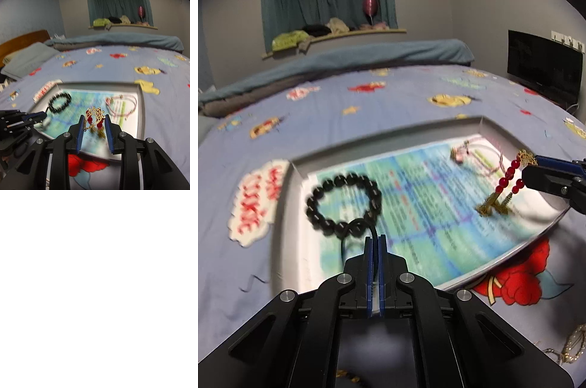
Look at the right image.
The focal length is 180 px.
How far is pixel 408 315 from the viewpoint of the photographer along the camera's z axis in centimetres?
6.5

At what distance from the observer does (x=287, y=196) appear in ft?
0.588

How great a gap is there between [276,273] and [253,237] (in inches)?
3.27

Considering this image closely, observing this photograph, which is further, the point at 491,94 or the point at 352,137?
the point at 491,94

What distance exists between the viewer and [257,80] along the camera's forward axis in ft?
2.045

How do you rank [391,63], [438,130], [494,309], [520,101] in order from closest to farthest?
[494,309] < [438,130] < [520,101] < [391,63]

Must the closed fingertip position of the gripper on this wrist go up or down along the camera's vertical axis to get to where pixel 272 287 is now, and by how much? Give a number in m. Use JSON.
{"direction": "down", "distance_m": 0.031}

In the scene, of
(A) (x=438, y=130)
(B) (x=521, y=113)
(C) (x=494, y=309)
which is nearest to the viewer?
(C) (x=494, y=309)

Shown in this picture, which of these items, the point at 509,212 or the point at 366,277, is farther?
the point at 509,212

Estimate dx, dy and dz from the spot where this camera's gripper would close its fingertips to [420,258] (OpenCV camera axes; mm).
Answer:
(36, 17, 18)

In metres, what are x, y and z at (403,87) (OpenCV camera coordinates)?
(0.043, -0.336, 0.507)

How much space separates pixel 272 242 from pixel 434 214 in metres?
0.153

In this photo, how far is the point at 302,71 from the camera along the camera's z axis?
2.253 feet

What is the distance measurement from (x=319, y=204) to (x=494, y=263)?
179 millimetres

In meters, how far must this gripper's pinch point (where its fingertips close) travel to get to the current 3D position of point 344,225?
0.049

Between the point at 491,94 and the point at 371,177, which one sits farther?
the point at 491,94

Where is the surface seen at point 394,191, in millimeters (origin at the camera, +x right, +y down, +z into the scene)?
(3, -2, 201)

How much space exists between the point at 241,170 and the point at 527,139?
546 mm

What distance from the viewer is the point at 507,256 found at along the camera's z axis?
0.106 meters

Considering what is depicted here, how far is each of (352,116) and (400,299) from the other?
1.212ft

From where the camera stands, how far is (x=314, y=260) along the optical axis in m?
0.149

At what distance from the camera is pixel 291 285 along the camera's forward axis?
0.122 metres

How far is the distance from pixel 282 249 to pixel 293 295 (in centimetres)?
9.3

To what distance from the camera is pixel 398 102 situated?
1.323 ft

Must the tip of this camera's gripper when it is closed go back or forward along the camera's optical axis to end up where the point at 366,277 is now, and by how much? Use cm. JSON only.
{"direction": "back", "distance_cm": 4.8}

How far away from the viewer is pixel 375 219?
6.89 inches

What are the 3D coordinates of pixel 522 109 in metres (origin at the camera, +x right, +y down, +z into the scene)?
(0.372, -0.235, 0.379)
